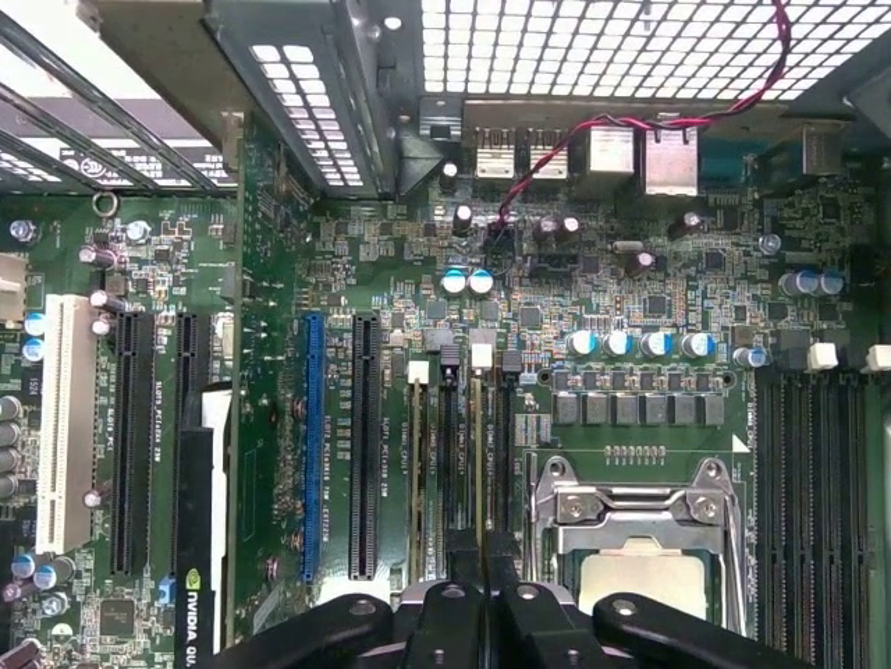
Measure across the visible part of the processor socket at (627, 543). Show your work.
Real size ~ 7.5 cm
Endpoints: (532, 543), (741, 545)
Size in pixels = sqrt((741 - 532)**2 + (545 - 543)**2) = 209 px
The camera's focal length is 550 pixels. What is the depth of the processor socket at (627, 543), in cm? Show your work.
Distance = focal length * real size / size in pixels = 550 * 7.5 / 209 = 19.7 cm
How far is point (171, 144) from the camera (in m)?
0.156
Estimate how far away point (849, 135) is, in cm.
18.5
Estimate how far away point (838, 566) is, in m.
0.193
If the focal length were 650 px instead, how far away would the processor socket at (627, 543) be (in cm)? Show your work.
Distance = focal length * real size / size in pixels = 650 * 7.5 / 209 = 23.3 cm
